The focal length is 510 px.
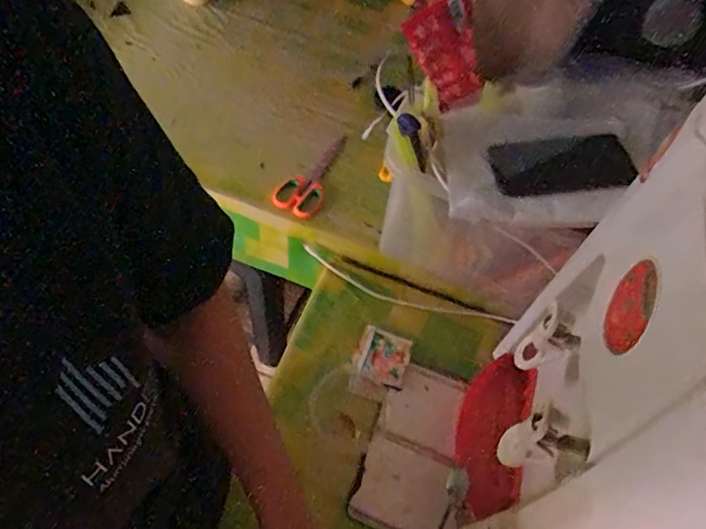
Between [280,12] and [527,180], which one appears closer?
[527,180]

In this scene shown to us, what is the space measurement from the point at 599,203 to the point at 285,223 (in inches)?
17.04

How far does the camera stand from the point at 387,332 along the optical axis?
0.727 m

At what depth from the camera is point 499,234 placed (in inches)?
22.87

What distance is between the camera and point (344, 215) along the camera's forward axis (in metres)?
0.804

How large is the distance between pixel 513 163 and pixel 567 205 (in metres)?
0.076

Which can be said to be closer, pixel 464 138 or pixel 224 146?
pixel 464 138

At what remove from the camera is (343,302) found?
751 millimetres

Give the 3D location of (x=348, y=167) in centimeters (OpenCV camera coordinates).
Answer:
(-0.9, -16.2, 84.8)

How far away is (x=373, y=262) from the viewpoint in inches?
30.83

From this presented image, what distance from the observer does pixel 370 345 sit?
711 millimetres

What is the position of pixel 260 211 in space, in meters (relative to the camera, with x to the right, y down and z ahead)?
(-0.147, -0.085, 0.795)

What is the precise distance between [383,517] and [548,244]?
14.59 inches

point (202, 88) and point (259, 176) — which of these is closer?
point (259, 176)

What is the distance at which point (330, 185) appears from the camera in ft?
2.728

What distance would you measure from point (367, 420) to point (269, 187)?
1.302ft

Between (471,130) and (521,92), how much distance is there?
68 millimetres

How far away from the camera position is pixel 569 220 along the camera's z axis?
553 mm

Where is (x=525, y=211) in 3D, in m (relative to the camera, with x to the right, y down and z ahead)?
(0.184, -0.057, 0.559)

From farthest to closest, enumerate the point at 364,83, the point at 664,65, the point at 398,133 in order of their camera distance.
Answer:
the point at 364,83
the point at 398,133
the point at 664,65

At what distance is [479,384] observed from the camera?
2.259 feet

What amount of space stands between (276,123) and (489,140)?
0.434 meters

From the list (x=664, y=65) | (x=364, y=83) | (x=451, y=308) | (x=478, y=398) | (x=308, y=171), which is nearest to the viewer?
(x=664, y=65)
